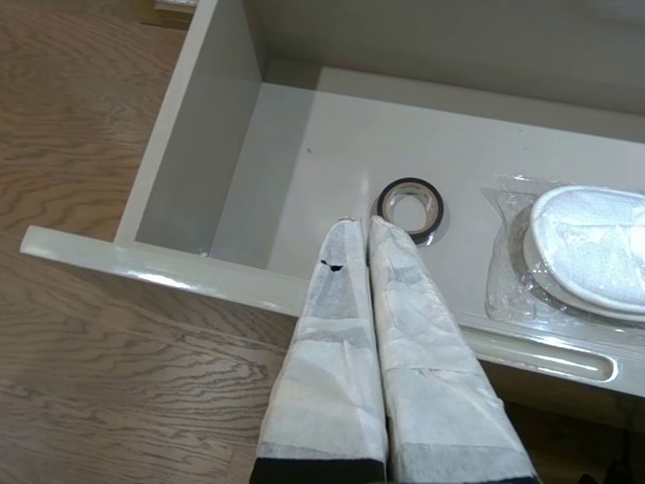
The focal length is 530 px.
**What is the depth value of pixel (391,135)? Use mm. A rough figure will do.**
565

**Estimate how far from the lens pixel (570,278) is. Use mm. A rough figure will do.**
462

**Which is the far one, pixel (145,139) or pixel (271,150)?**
pixel (145,139)

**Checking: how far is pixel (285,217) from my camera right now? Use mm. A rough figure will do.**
545

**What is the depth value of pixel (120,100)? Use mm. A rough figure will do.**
1090

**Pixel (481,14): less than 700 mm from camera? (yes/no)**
Yes

